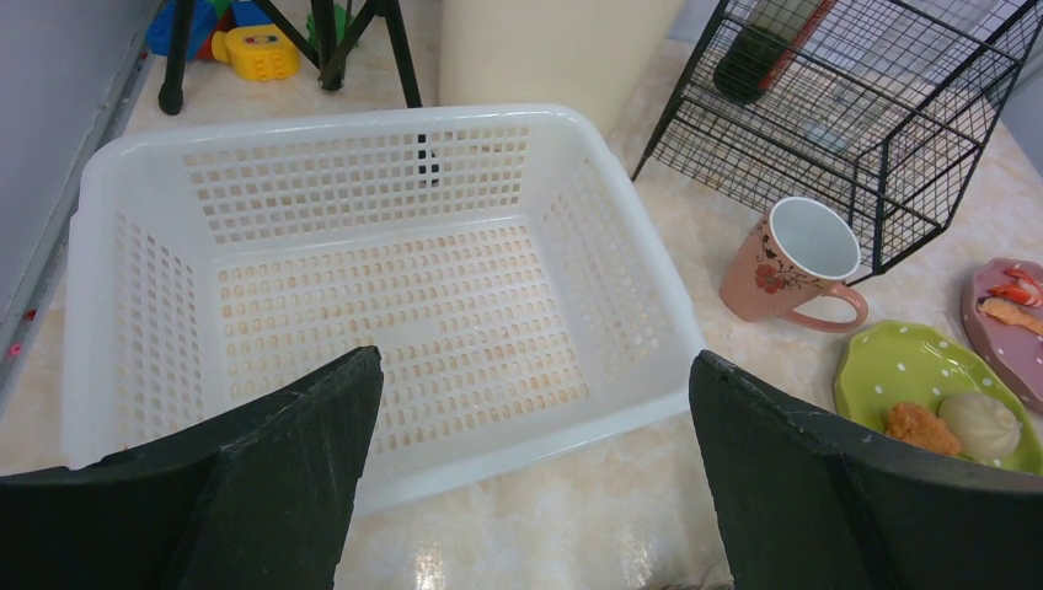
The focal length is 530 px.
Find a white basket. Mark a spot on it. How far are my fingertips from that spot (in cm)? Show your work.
Where the fingertips would meet: pixel (530, 364), depth ~ 14.9 cm
White basket: pixel (428, 232), depth ~ 46.2 cm
Ahead = object depth - fingertip depth = 46.2 - 14.9 = 31.3 cm
Right of the fingertips ~ -8.8 cm
Down from the fingertips ~ -7.3 cm
Distance = sqrt(ahead**2 + right**2 + down**2) = sqrt(31.3**2 + (-8.8)**2 + (-7.3)**2) = 33.3 cm
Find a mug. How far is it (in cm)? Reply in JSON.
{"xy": [787, 282], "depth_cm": 42.3}
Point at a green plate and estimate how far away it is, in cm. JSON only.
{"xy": [903, 365], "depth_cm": 50.2}
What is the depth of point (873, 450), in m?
0.079
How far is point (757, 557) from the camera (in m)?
0.104
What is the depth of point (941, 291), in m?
0.576
